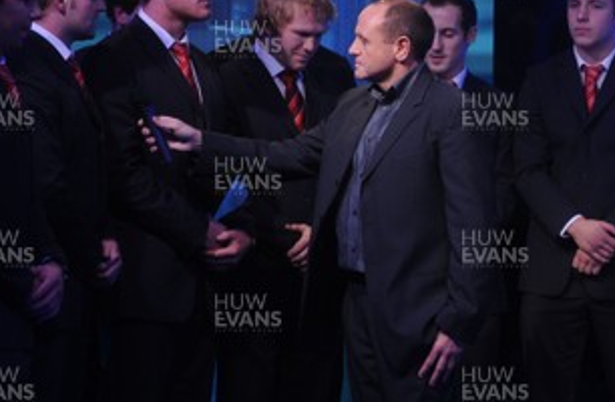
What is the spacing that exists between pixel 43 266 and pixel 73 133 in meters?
0.69

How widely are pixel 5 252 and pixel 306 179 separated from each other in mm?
1715

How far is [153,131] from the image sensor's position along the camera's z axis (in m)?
5.36

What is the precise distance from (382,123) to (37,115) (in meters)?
1.03

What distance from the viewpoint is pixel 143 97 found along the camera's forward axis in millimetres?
5416

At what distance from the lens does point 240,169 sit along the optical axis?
217 inches

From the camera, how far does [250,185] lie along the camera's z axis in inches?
221

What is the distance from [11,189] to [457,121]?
1.36 metres

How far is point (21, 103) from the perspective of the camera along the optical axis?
447 centimetres

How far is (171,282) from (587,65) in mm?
1863

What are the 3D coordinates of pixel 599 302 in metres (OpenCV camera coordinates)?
(1.05, 0.36, 6.19)

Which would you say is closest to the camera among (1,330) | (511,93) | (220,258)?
(1,330)

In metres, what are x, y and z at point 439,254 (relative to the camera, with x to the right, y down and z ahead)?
(0.39, 0.16, 5.05)

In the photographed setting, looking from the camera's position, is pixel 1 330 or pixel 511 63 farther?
pixel 511 63

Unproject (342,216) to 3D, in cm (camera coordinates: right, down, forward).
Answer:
(11, 5, 525)

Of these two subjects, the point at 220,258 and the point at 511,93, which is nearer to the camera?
the point at 220,258

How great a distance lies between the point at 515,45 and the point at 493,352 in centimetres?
132

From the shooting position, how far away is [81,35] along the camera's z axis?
5301 mm

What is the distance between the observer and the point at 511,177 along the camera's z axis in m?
6.35

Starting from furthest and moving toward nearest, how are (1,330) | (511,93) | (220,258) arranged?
(511,93) → (220,258) → (1,330)

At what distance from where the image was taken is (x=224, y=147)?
5351 mm

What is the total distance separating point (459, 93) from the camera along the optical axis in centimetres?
512

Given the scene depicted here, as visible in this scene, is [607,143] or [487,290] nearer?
[487,290]
